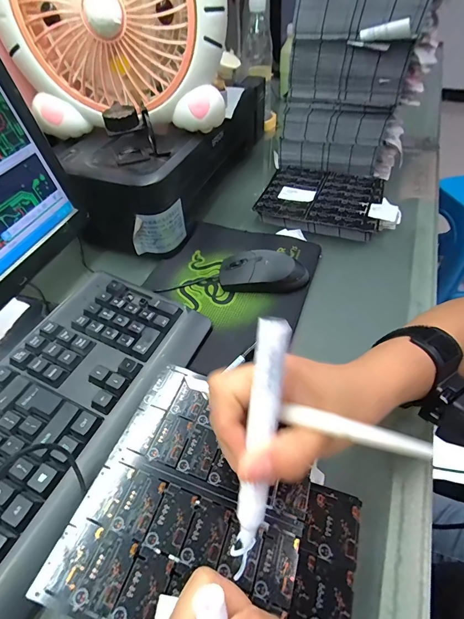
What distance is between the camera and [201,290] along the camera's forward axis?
1.417ft

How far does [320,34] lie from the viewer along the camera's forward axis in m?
0.460

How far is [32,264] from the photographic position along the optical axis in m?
0.371

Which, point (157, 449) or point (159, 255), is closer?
point (157, 449)

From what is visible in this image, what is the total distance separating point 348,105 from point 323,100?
0.132ft

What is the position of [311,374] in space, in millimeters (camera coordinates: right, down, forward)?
(46, 38, 191)

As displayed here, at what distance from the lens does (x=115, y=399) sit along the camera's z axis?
1.003ft

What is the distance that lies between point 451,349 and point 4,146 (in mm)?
449

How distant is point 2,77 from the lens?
0.314 metres

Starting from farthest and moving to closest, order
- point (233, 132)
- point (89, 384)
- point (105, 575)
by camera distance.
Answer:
point (233, 132) > point (89, 384) > point (105, 575)

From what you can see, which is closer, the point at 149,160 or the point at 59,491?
the point at 59,491

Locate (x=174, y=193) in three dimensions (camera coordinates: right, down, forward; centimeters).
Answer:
(-7.8, -15.6, 44.3)

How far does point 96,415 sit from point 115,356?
0.062m

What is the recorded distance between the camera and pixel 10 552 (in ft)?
0.760

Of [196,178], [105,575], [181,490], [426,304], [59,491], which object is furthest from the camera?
[196,178]

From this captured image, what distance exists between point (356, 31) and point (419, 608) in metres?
0.621

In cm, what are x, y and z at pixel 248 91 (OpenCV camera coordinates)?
(3.1, -40.6, 61.2)

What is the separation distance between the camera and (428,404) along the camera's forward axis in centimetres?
26.6

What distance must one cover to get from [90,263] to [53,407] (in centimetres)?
26.4

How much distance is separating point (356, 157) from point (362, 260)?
0.231 m

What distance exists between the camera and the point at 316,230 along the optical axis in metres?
0.504

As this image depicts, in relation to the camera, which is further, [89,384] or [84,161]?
[84,161]

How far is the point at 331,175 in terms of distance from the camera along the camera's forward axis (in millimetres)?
581
